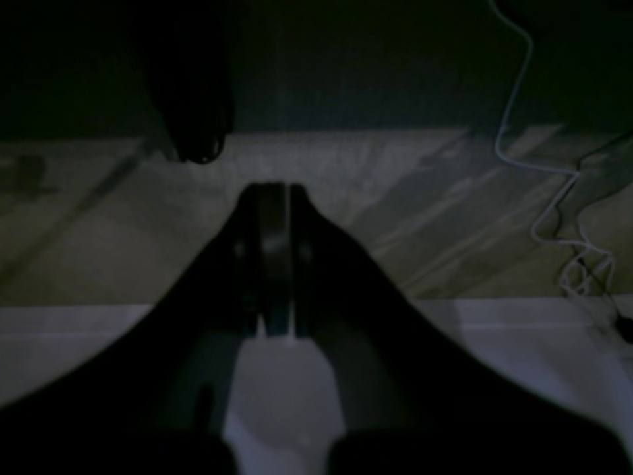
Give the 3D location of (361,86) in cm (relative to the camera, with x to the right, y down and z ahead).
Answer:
(5.0, -17.3, 42.2)

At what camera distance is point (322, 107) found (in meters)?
0.435

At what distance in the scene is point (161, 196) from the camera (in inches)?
20.09

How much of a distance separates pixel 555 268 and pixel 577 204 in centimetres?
17.1

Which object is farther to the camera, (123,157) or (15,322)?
(15,322)

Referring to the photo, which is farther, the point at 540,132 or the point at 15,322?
the point at 15,322

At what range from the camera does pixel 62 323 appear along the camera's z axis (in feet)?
2.217

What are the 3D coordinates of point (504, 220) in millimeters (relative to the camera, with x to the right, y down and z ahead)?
(298, -28, 607)

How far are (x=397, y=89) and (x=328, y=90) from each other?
81 millimetres

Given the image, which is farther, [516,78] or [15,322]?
[15,322]

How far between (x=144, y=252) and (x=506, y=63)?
576mm

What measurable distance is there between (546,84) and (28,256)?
800 mm

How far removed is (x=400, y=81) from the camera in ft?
1.388

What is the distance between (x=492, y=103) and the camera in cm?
45.6

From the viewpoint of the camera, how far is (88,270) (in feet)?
2.000

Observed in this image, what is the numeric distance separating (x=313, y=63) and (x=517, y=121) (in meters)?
0.273

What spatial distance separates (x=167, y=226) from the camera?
21.83 inches

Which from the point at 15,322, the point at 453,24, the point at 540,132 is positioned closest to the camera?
the point at 453,24

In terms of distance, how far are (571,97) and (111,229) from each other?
0.656 m

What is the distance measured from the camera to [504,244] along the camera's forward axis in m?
0.654

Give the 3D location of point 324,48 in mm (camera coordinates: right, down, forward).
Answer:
(7, -201, 386)

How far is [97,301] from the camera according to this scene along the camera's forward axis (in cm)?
68.1

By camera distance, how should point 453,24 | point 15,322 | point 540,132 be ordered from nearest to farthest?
1. point 453,24
2. point 540,132
3. point 15,322
